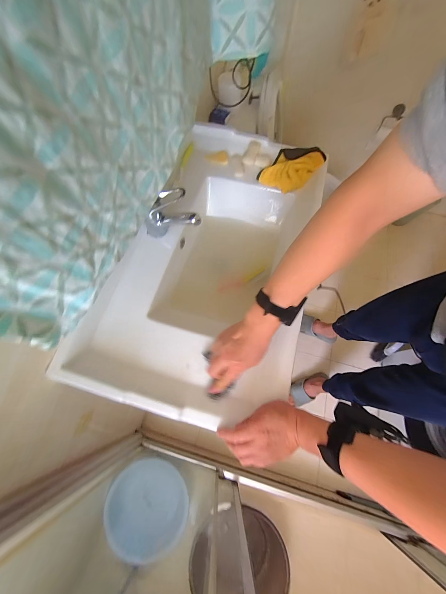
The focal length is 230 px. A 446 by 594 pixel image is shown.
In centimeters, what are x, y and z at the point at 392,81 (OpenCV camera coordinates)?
(89.6, -113.9, 121.0)

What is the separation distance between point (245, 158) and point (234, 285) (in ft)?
1.261

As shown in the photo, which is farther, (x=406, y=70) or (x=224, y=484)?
(x=406, y=70)

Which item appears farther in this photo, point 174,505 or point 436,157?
point 174,505

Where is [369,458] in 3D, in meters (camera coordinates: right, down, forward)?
(0.187, 0.206, 0.292)

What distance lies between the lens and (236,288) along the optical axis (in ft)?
2.247

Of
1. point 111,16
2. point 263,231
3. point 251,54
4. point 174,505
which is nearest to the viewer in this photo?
point 111,16

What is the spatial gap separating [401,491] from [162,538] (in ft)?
3.770

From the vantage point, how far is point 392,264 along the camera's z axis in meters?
1.522

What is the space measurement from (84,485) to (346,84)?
1.973 metres

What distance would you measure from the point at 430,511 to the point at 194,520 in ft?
3.787

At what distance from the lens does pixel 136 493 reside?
3.617 ft

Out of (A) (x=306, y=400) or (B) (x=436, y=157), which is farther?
(A) (x=306, y=400)

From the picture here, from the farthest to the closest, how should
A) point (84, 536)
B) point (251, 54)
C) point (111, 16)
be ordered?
point (84, 536), point (251, 54), point (111, 16)

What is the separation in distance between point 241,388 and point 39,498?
46.8 centimetres

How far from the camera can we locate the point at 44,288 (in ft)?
0.648

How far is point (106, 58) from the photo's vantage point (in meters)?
0.190

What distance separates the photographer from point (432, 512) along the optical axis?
0.737ft

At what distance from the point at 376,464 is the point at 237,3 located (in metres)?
0.632

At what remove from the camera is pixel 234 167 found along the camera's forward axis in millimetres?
698

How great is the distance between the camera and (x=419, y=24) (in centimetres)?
103.4

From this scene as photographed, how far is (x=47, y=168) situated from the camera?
17.1 centimetres

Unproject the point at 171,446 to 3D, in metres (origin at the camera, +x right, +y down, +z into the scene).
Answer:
(-0.240, 0.691, 1.060)
